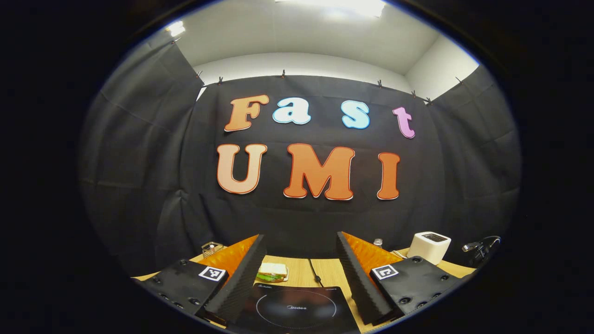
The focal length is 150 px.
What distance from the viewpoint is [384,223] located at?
0.672 meters

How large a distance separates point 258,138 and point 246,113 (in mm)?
232

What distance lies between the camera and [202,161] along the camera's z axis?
2.611 ft

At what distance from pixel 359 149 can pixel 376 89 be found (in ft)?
2.069

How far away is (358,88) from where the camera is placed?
0.851 metres

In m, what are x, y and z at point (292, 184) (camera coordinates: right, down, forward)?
(-0.014, 0.097, 0.732)

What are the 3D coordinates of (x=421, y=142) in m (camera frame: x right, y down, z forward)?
(0.836, -0.193, 0.707)

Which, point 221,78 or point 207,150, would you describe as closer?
point 207,150

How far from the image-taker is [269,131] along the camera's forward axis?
80.4cm

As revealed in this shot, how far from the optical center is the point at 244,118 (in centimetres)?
84.7

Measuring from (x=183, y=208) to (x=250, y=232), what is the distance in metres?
0.443

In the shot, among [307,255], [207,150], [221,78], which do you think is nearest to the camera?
[307,255]

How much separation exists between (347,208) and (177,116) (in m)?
1.241

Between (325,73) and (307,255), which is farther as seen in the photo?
(325,73)

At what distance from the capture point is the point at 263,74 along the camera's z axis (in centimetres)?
120.4

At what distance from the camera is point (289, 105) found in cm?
84.0

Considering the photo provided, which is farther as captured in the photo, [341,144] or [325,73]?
[325,73]

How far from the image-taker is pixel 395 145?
71.9 cm

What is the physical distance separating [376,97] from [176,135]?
1.381 m

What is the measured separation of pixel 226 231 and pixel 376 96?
1396 millimetres

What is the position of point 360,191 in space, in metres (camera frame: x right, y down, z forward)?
(0.336, 0.142, 0.708)

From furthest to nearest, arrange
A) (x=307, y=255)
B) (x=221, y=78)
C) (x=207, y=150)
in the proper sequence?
(x=221, y=78) → (x=207, y=150) → (x=307, y=255)

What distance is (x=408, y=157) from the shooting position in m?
0.700
